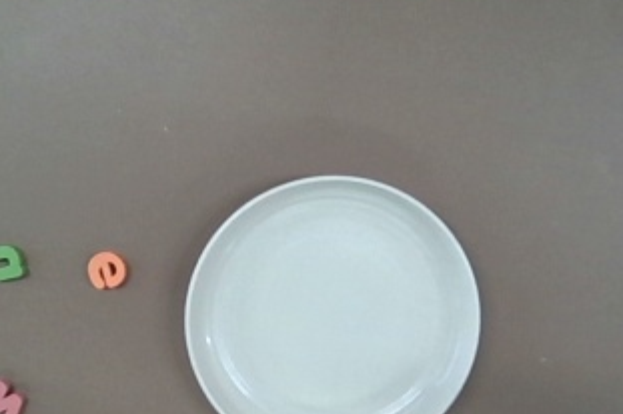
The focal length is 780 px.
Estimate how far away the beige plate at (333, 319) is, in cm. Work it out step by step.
Physical size ~ 20.0 cm
Edge pixels: (185, 321), (481, 321)
Size in pixels = 481 - 185 = 296 px
Depth = focal length * physical size / size in pixels = 780 * 20.0 / 296 = 52.7 cm
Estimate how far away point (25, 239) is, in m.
0.538
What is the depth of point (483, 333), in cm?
54.7
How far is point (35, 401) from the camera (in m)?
0.563
